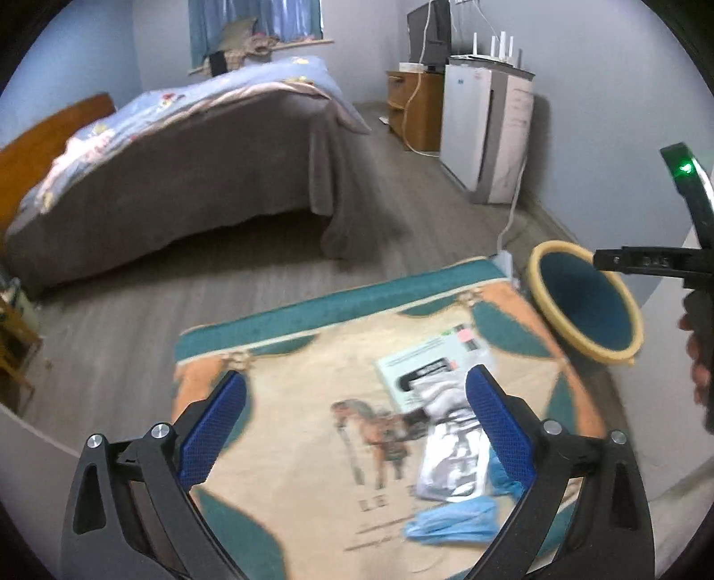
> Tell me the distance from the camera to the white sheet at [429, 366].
11.5 in
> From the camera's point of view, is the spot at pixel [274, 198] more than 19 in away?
yes
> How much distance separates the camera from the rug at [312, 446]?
10.1 in
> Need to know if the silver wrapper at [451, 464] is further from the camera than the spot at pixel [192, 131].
no
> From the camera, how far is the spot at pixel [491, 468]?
8.3 in
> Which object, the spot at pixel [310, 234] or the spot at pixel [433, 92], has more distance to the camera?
the spot at pixel [433, 92]
